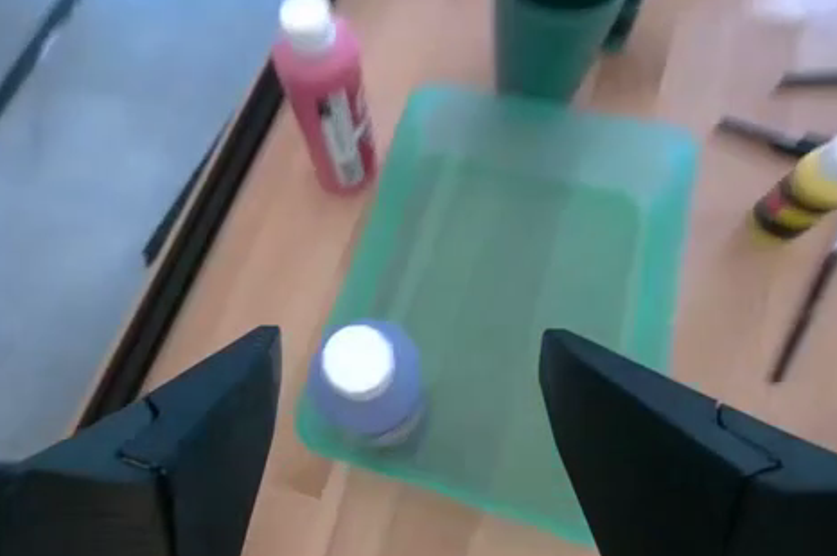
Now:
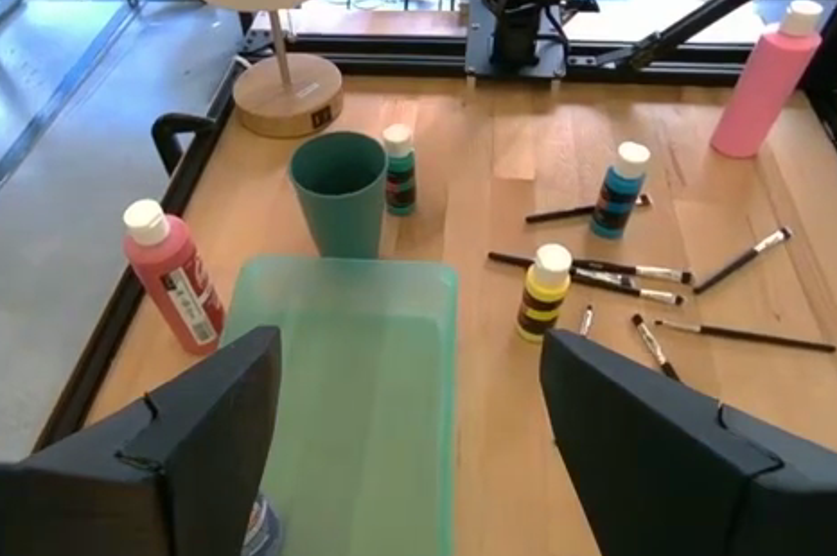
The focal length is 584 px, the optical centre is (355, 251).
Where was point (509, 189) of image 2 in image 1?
[762, 32]
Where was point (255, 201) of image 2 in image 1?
[421, 9]
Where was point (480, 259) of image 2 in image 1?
[707, 125]
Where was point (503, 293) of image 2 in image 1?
[730, 174]
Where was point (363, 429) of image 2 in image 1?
[530, 317]
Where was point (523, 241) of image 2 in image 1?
[774, 108]
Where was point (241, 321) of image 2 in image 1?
[399, 166]
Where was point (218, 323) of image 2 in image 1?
[369, 163]
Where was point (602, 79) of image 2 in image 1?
out of view
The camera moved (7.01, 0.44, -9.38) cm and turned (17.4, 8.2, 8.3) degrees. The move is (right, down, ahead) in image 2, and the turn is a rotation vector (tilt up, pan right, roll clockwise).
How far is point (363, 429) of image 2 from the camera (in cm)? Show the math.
Match in image 1: (530, 317)
Lens distortion: small
With the camera's turn undone = (530, 317) rotated by (-17.4, -8.2, -8.3) degrees = (473, 481)
Parallax in x = 473 - 363 = 110 px
Pixels from centre = 473 - 355 = 118 px
Depth = (focal length * move right - pixels from centre * move ahead) / parallax = (584 * 7.01 - 118 * (-9.38)) / 110 = (4093.84 - (-1106.84)) / 110 = 5200.68 / 110 = 47.3 cm
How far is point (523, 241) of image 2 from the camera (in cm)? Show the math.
Match in image 1: (774, 108)
Lens distortion: small
With the camera's turn undone = (774, 108) rotated by (-17.4, -8.2, -8.3) degrees = (636, 246)
Parallax in x = 636 - 523 = 113 px
Pixels from centre = 636 - 355 = 281 px
Depth = (focal length * move right - pixels from centre * move ahead) / parallax = (584 * 7.01 - 281 * (-9.38)) / 113 = (4093.84 - (-2635.78)) / 113 = 6729.62 / 113 = 59.6 cm
